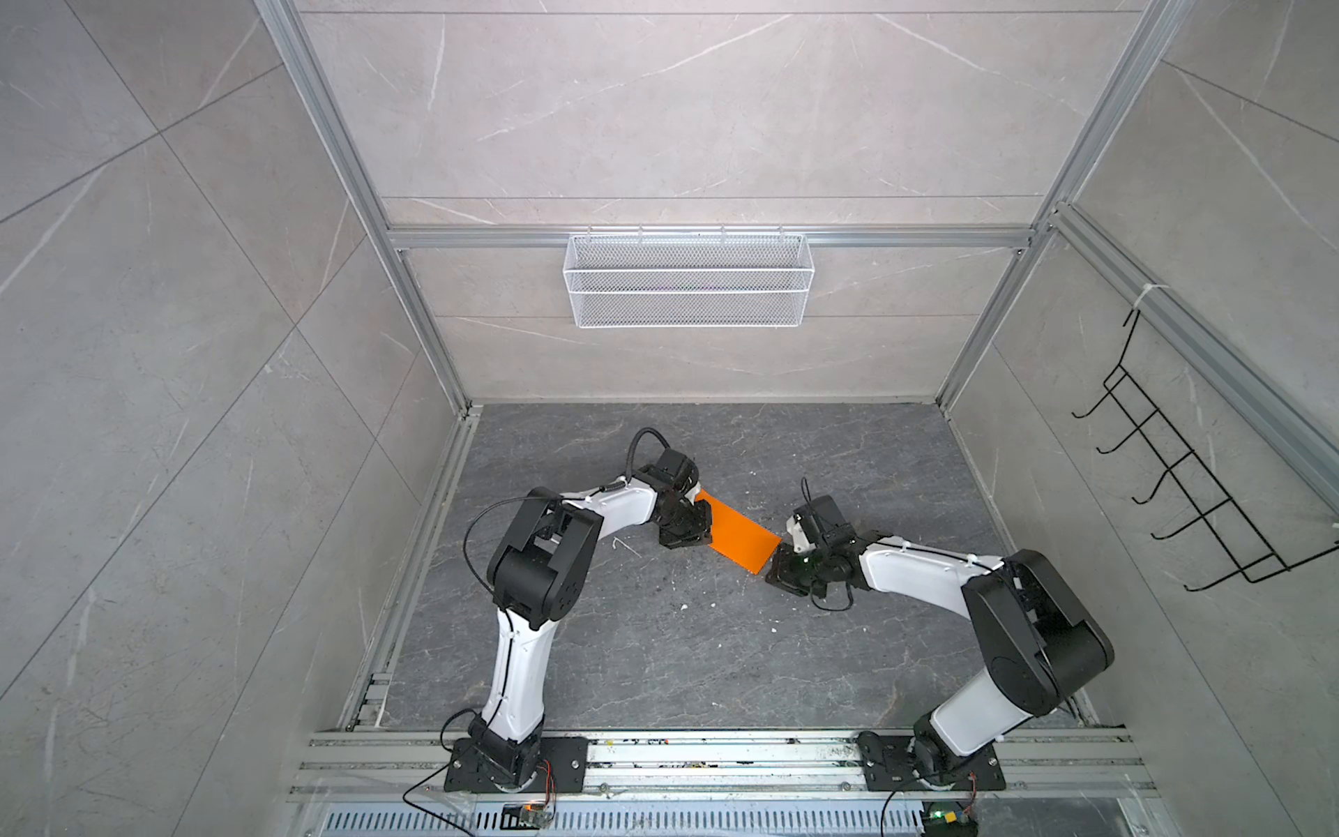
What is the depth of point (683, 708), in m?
0.802
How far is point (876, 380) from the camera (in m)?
1.237
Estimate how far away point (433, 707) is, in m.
0.806
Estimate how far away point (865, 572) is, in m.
0.667
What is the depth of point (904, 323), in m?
1.113
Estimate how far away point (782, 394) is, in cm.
127.4
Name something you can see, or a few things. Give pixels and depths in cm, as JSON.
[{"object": "aluminium mounting rail", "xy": [360, 762], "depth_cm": 76.3}]
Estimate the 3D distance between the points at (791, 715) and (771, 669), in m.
0.071
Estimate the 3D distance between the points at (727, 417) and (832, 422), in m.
0.246
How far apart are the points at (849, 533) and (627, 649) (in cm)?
41.6
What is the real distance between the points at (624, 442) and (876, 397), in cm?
64.0
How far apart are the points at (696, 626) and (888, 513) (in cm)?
46.1
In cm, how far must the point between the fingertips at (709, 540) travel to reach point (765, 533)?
11.4
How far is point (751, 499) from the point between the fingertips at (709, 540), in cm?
13.2
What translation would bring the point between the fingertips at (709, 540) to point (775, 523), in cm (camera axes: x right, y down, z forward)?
13.3, -2.8, 2.7
